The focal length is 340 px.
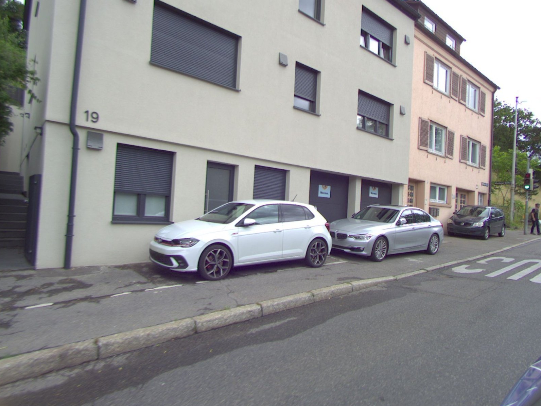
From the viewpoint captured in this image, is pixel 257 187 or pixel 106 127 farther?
pixel 257 187

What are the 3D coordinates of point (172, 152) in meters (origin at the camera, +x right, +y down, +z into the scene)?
(-2.23, -1.10, 7.68)

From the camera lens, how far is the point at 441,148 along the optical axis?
654 inches

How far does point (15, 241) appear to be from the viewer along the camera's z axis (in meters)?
7.63

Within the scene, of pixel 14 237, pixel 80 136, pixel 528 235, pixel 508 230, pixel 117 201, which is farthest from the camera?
pixel 508 230

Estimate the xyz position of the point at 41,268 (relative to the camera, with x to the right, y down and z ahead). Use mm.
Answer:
(-4168, 1153, 6165)

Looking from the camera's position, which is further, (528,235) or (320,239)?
(528,235)

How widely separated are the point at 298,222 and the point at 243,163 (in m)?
2.50

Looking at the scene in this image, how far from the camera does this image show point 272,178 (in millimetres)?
9662

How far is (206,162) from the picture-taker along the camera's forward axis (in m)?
8.21

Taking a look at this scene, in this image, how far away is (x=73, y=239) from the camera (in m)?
6.43

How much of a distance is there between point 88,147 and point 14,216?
351 cm

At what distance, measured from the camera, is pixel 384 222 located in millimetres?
9439

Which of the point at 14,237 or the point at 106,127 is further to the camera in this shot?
the point at 14,237

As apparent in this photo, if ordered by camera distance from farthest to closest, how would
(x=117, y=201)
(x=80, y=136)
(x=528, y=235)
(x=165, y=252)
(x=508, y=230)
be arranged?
(x=508, y=230) > (x=528, y=235) > (x=117, y=201) > (x=80, y=136) > (x=165, y=252)

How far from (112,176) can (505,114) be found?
6436cm

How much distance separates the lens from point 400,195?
45.8 ft

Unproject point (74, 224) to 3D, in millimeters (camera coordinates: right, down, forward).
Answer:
(-3696, 384, 6374)

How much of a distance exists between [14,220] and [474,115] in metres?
20.6

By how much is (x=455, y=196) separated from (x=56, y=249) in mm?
17123

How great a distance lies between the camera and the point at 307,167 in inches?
406

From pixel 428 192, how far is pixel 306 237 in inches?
430

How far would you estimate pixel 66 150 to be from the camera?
6389 mm
